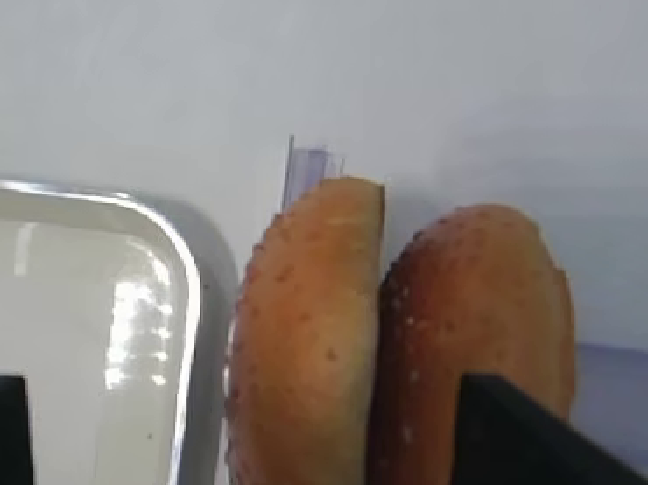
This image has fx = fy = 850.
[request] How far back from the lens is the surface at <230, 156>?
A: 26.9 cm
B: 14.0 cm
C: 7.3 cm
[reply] A
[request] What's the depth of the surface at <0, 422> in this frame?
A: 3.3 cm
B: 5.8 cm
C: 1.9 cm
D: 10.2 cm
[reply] D
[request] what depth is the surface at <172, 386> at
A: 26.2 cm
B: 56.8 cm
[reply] A
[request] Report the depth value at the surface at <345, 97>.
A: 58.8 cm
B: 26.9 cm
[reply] B
